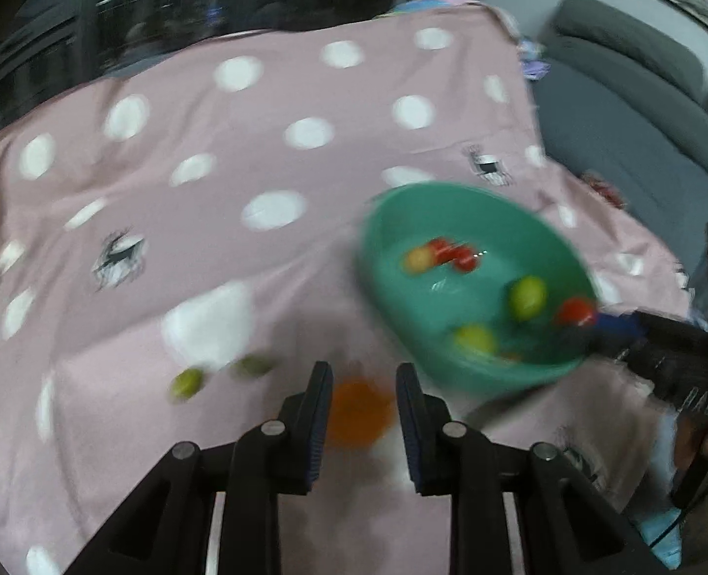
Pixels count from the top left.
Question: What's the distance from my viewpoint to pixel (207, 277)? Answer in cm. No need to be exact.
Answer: 27 centimeters

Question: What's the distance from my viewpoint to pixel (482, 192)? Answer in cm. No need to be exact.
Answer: 28 centimeters

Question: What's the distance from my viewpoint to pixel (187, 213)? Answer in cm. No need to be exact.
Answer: 33 centimeters

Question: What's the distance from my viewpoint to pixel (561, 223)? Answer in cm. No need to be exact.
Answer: 43 centimeters

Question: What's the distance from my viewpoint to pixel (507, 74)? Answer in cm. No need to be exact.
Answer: 47 centimeters

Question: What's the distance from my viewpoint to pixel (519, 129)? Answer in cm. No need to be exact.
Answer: 52 centimeters

